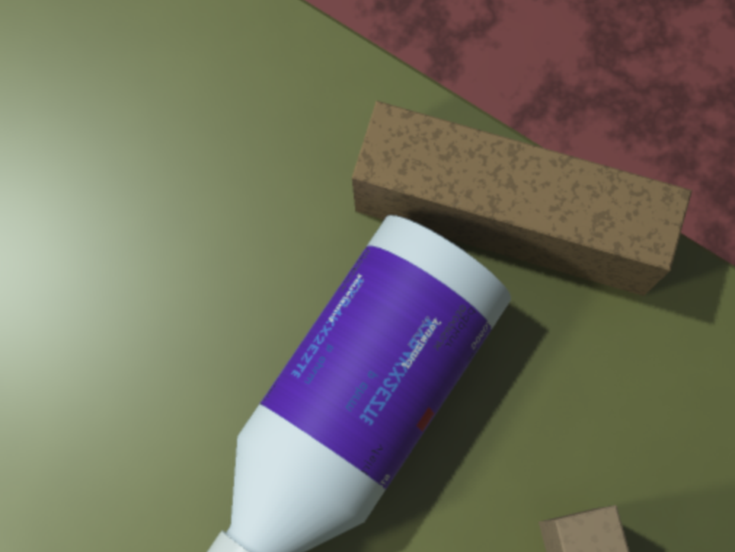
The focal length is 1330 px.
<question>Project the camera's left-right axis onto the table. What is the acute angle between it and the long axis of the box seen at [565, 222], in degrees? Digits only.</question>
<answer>17</answer>
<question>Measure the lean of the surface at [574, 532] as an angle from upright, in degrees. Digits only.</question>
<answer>90</answer>
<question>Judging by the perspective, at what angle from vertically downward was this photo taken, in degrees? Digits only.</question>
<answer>11</answer>
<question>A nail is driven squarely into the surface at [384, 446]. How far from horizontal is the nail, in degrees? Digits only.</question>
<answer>44</answer>
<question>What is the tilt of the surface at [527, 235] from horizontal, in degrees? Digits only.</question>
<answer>89</answer>
